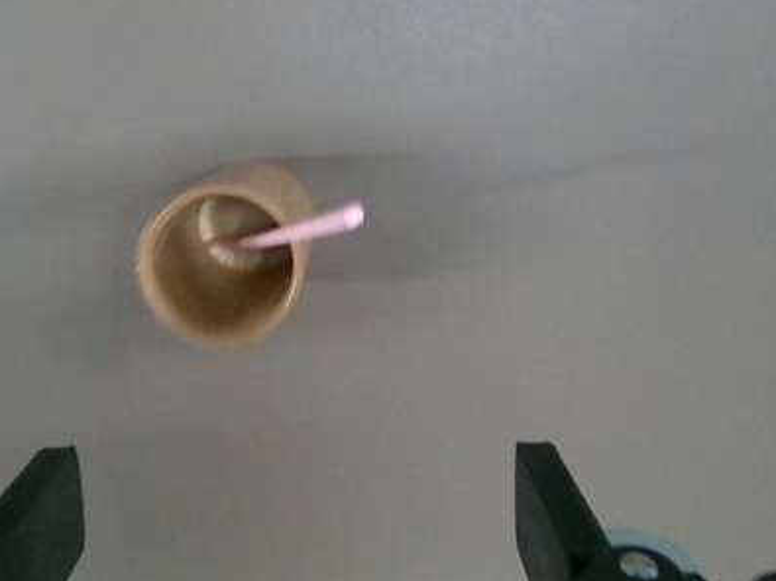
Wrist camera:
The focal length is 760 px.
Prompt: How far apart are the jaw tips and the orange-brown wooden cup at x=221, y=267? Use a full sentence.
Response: The gap between the jaw tips and the orange-brown wooden cup at x=221, y=267 is about 32.5 cm.

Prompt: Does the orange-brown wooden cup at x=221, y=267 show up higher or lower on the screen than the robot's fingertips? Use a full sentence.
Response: The orange-brown wooden cup at x=221, y=267 is higher in the photo.

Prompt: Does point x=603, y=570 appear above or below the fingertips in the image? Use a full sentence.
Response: Point x=603, y=570 appears below the fingertips in the image.

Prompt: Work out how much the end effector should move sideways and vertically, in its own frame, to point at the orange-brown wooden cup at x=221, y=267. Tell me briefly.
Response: Move 6.7 cm to the left and 3.0 cm down.

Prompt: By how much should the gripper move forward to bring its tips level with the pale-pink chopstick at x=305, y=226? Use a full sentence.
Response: Projected onto the approach axis, the distance from the fingertips to the pale-pink chopstick at x=305, y=226 comes to 22.2 cm.

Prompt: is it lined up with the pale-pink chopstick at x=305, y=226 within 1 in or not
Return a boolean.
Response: true

